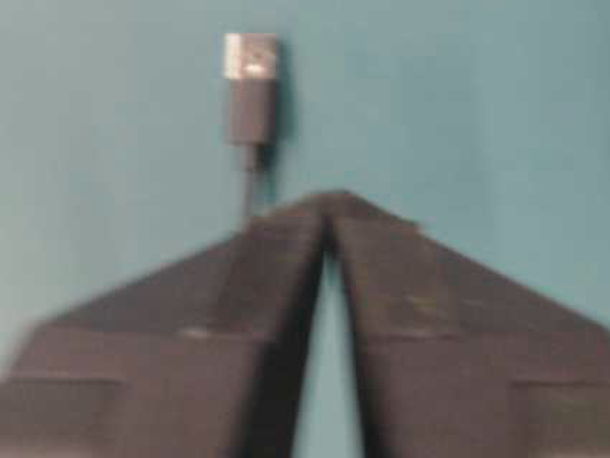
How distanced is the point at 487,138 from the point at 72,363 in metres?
0.183

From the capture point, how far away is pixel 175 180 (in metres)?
0.253

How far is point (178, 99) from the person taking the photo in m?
0.251

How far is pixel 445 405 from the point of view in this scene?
7.2 cm

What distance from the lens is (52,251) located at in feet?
0.847

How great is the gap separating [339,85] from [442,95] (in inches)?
1.08

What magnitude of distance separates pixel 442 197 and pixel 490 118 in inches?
0.96

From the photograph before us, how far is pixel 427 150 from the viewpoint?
0.803 feet

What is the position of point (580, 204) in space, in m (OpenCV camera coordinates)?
(0.072, -0.006, 0.242)

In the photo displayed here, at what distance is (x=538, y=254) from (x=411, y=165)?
0.041m

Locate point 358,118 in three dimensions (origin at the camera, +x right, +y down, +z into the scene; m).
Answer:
(0.014, -0.029, 0.247)

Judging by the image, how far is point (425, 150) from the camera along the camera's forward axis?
245 mm

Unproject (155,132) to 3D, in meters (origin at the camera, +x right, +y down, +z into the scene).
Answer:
(-0.040, -0.026, 0.252)

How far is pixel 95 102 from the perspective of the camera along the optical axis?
0.252 meters

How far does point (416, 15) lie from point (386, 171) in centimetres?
4.2

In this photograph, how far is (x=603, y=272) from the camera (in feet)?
0.791

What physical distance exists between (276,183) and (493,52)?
6.7 centimetres

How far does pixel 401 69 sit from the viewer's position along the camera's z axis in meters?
0.245
